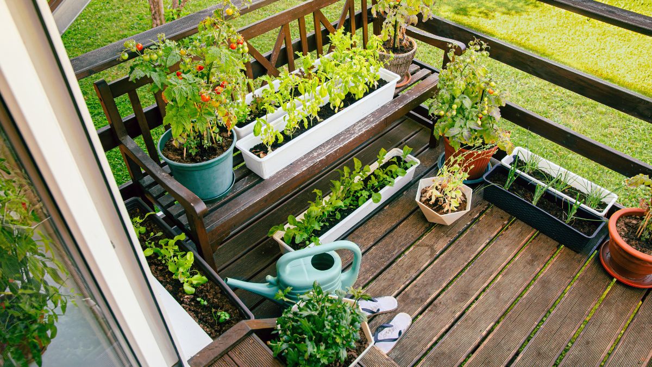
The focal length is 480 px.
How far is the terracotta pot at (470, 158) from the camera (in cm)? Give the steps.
Edges: (443, 139), (498, 148)
Real size ≈ 31.2 cm
Size in pixels = √((498 − 443)² + (148 − 139)²) = 56 px
Depth = focal length × real size / size in pixels = 480 × 31.2 / 56 = 267.4 cm
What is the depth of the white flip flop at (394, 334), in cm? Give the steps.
Edges: (405, 312), (377, 347)
Real size ≈ 20.0 cm
Size in pixels = √((405 − 377)² + (347 − 312)²) = 45 px
Depth = focal length × real size / size in pixels = 480 × 20.0 / 45 = 213.3 cm
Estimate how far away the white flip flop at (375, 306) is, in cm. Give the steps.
Edges: (359, 308), (397, 302)
Real size ≈ 17.9 cm
Size in pixels = √((397 − 359)² + (308 − 302)²) = 38 px
Depth = focal length × real size / size in pixels = 480 × 17.9 / 38 = 226.1 cm
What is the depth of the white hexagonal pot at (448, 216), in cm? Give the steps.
Edges: (415, 199), (471, 199)
Real size ≈ 30.5 cm
Size in pixels = 471 − 415 = 56 px
Depth = focal length × real size / size in pixels = 480 × 30.5 / 56 = 261.4 cm
